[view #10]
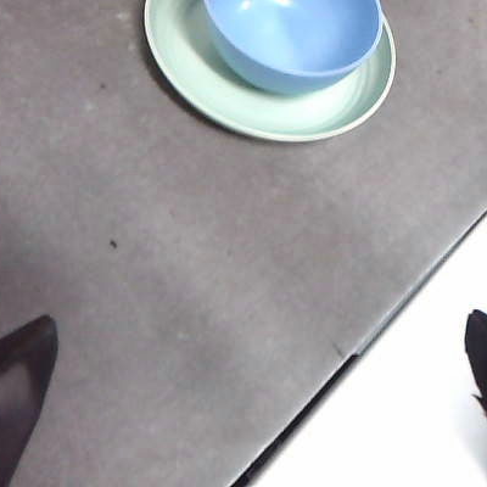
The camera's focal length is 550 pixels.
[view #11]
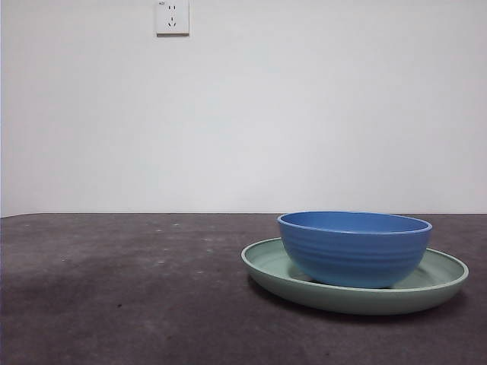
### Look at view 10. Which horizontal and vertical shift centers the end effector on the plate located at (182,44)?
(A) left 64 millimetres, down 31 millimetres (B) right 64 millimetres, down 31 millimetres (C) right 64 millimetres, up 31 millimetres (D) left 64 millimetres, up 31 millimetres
D

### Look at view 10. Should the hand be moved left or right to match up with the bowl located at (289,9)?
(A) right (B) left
A

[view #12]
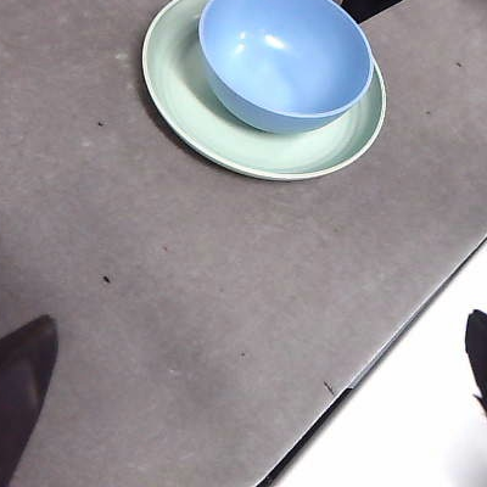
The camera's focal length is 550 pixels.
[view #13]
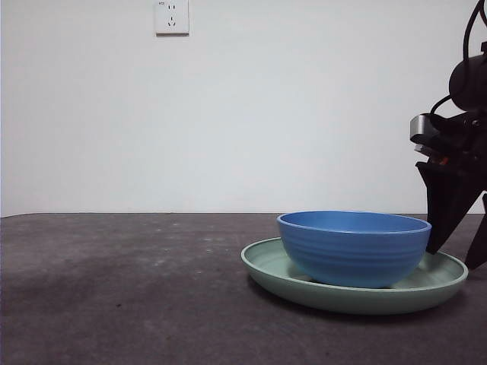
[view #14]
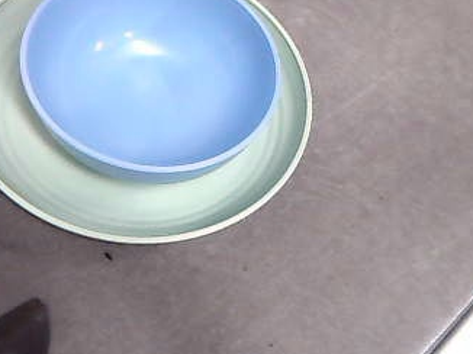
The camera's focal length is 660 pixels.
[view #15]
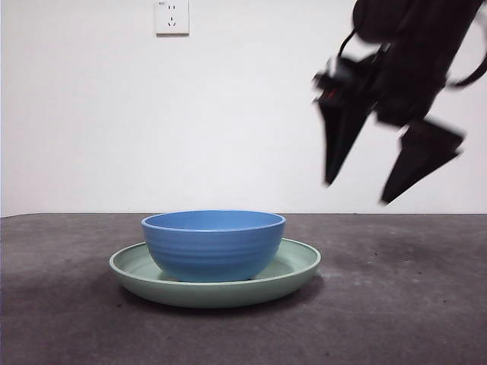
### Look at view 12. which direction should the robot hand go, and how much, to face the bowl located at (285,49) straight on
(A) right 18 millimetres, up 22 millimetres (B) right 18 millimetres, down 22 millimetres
A

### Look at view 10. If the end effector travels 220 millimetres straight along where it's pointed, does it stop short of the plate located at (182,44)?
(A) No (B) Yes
B

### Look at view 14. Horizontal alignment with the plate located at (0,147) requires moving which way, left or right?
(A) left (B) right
A

